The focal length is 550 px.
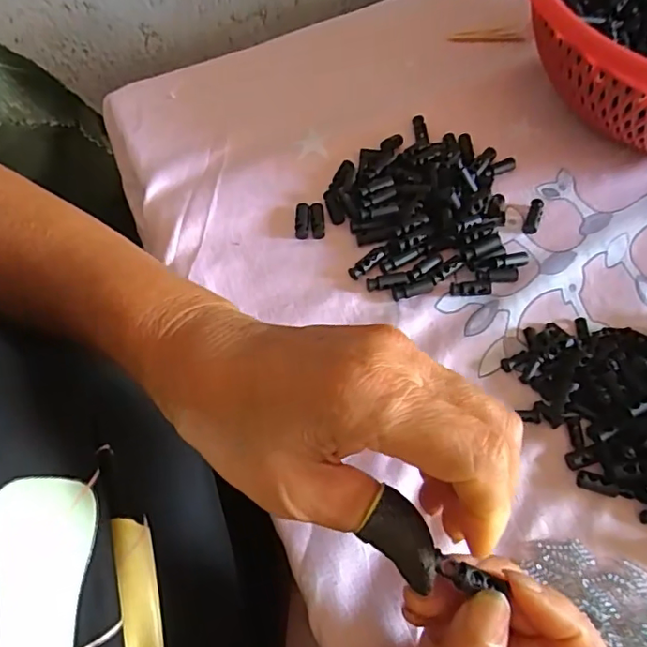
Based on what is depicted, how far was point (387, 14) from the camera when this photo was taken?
0.478 metres

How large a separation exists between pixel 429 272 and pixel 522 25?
26.3cm

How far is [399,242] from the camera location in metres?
0.341

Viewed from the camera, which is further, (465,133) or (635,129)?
(465,133)

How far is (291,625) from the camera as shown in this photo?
0.338 metres

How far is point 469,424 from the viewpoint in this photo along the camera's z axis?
168 millimetres

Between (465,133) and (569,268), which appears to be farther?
(465,133)

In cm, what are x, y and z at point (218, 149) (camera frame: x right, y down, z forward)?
(-7.6, -12.6, 39.7)

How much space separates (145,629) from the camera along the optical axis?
0.218 metres

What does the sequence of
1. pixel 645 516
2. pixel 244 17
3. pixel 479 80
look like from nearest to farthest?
1. pixel 645 516
2. pixel 479 80
3. pixel 244 17

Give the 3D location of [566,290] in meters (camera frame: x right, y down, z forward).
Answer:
(0.150, -0.021, 0.337)

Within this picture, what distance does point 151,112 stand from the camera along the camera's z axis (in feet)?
1.380

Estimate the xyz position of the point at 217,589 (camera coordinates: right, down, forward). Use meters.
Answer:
(-0.052, 0.130, 0.266)

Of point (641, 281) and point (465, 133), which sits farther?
point (465, 133)

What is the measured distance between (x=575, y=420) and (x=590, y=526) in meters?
0.054

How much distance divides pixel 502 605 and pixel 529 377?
147mm

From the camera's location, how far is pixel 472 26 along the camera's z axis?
45.7 centimetres

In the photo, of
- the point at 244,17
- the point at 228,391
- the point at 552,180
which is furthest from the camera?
the point at 244,17

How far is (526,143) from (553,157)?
0.071ft

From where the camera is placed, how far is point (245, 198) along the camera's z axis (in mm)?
372

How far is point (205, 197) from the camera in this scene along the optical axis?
372 mm

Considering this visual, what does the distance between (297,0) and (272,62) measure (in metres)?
0.334

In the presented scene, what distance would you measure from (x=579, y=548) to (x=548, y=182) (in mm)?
238
